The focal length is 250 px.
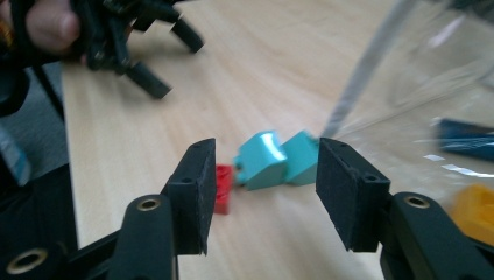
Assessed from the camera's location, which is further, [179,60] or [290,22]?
[290,22]

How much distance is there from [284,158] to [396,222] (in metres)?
0.119

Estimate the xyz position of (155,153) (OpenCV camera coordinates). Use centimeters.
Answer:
(-7.9, 1.2, 22.0)

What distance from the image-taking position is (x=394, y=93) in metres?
0.281

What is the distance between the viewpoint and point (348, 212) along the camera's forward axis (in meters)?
0.077

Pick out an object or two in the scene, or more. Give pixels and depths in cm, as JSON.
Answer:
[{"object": "teal blocks", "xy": [274, 159], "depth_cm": 18.1}]

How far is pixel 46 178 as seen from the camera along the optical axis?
28.8 centimetres

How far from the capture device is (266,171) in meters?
0.184

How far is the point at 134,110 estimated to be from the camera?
25.5 cm

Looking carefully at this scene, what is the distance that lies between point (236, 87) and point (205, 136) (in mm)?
78

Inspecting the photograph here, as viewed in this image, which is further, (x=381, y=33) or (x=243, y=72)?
(x=243, y=72)

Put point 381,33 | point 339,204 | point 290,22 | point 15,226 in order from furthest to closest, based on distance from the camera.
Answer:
point 290,22
point 15,226
point 381,33
point 339,204

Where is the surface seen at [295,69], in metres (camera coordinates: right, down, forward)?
(0.059, -0.086, 0.307)

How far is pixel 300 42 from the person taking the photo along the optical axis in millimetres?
350

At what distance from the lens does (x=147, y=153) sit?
8.67 inches

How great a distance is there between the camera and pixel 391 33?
134mm

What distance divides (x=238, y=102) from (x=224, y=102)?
15 mm

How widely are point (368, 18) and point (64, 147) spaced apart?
45.07 inches
